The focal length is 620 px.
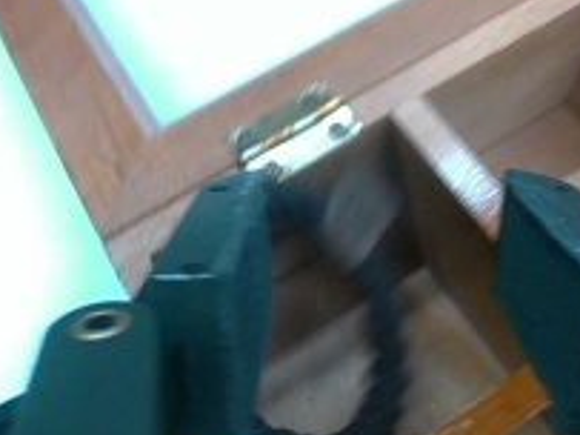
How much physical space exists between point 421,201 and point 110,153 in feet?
0.241

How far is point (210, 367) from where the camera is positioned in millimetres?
79

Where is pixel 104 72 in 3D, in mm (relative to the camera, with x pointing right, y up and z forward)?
(-45, 35, 161)

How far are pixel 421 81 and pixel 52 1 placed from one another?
101 millimetres

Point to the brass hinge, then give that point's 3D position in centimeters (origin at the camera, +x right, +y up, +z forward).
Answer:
(292, 130), at (0.1, 1.9, 14.0)

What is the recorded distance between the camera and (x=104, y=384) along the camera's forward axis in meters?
0.065

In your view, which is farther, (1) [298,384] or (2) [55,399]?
(1) [298,384]

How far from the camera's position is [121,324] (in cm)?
7.5

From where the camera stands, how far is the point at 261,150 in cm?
13.9

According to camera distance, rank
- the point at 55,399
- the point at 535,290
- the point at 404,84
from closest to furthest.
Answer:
1. the point at 55,399
2. the point at 535,290
3. the point at 404,84

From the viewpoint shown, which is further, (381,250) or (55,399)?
(381,250)

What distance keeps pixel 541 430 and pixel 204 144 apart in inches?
4.21

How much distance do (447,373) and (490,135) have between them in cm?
6.7

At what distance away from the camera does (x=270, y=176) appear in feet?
0.441

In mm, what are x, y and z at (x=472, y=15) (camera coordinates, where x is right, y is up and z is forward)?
(44, 48, 149)

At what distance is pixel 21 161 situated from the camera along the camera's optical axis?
207 mm

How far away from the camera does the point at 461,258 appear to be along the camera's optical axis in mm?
139

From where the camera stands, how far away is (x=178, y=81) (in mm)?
206

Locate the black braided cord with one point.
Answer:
(375,350)
